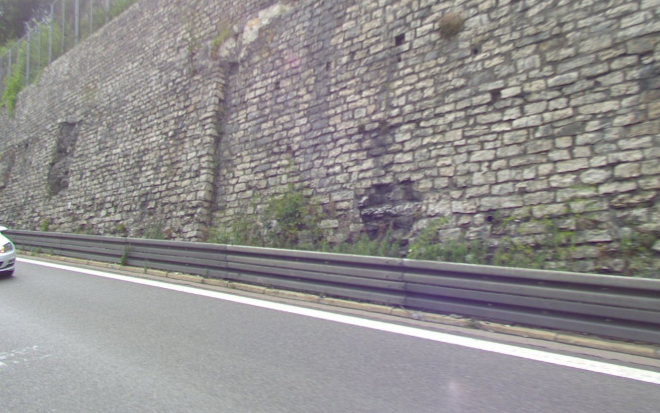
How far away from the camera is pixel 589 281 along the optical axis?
5.33 m

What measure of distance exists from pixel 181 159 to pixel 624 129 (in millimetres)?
9554

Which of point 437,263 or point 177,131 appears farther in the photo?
point 177,131

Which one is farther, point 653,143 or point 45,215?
point 45,215

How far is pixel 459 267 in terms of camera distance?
20.8 ft

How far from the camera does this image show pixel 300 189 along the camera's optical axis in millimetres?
9632

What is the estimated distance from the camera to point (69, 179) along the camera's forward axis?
55.6 feet

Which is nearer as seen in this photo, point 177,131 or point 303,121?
point 303,121

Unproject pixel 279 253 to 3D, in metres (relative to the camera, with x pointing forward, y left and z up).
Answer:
(8.49, 0.85, -0.77)

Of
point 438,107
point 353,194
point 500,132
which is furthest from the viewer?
point 353,194

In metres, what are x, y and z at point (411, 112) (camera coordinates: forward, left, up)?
(8.55, -1.39, 1.56)

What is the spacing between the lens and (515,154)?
7148 mm

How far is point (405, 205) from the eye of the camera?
8165 millimetres

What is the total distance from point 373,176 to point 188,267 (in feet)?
14.3

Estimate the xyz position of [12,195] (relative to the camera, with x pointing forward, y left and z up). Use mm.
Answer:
(20296, 12759, 425)

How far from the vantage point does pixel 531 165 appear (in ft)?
22.8

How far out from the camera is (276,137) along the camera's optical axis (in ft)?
34.9

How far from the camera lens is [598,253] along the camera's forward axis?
20.2 feet

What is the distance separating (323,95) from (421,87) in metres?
2.29

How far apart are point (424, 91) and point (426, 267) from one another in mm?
3184

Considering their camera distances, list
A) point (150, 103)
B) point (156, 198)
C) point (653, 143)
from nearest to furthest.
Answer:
1. point (653, 143)
2. point (156, 198)
3. point (150, 103)

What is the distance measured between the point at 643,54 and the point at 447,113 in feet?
8.94

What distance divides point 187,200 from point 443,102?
258 inches
